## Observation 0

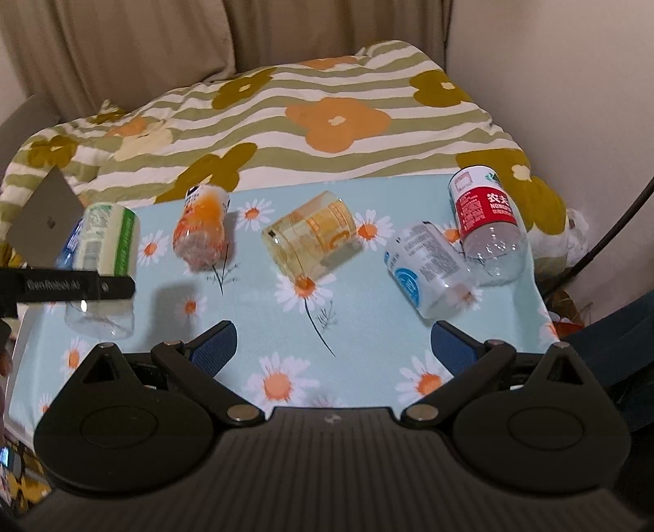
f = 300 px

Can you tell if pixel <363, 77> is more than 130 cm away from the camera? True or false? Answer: false
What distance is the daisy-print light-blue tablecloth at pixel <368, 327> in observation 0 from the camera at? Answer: 27.7 cm
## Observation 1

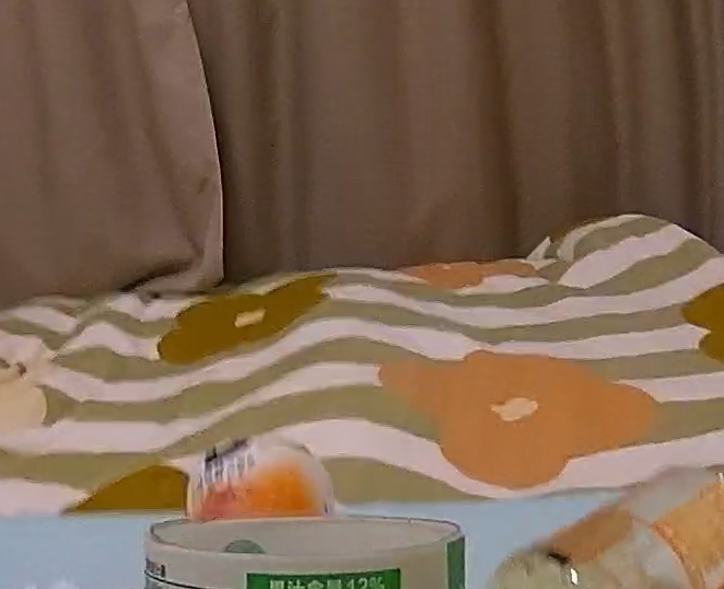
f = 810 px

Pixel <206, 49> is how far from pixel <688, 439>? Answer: 100.3 cm
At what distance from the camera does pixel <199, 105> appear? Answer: 128.1 cm
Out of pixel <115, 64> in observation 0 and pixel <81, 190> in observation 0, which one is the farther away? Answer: pixel <115, 64> in observation 0
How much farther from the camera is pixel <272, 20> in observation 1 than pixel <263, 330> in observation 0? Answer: 110.1 cm
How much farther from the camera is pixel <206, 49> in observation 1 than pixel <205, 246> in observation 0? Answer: 103.5 cm
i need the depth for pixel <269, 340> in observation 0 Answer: 27.8 cm
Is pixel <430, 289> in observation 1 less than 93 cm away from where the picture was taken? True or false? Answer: false
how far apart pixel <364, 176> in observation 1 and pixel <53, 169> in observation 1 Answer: 55.5 cm
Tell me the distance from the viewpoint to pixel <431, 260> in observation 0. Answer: 24.4 cm
